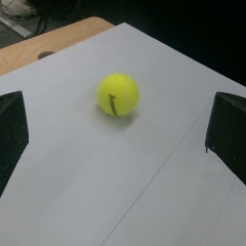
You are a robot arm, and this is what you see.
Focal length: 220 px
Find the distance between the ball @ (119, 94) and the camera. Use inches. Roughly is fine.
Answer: 13 in
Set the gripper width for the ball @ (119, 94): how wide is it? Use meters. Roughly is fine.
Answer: 0.06 m
